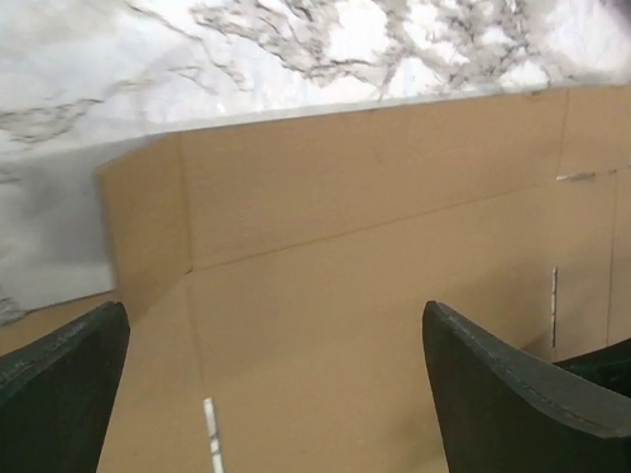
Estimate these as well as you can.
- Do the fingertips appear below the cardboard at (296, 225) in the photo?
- yes
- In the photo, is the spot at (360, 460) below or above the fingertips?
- below
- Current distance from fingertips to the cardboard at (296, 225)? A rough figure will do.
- approximately 11 cm
